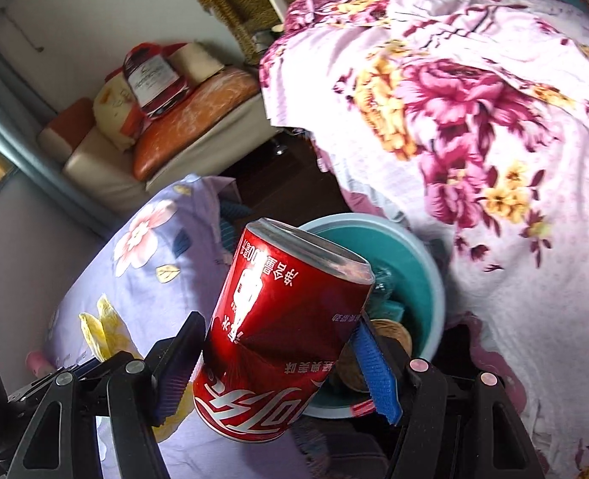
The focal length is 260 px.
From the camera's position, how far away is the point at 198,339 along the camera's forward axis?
0.10m

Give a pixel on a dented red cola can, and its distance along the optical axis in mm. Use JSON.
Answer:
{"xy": [281, 336], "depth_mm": 90}

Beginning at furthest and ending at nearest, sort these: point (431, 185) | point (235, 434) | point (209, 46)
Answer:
point (209, 46), point (431, 185), point (235, 434)

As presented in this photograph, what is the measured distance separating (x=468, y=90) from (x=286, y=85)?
37.6 cm

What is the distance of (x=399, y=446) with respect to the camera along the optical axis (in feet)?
0.15

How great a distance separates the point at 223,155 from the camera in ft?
3.40

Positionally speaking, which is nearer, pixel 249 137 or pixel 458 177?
pixel 458 177

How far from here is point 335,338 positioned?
0.319ft

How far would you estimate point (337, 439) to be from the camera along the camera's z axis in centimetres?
30.0

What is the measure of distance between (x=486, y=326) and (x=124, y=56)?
6.199 feet

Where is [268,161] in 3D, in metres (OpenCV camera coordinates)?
(-0.124, -0.385, 1.236)

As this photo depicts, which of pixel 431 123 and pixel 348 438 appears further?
pixel 348 438

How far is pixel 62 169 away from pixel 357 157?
1.11 metres

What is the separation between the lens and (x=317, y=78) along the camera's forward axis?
349 millimetres

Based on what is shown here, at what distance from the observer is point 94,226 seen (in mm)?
907

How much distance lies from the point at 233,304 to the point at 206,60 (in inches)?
57.08

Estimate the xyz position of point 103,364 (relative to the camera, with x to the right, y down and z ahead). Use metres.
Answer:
(-0.132, 0.086, 0.129)

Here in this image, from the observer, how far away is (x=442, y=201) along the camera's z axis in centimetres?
24.7
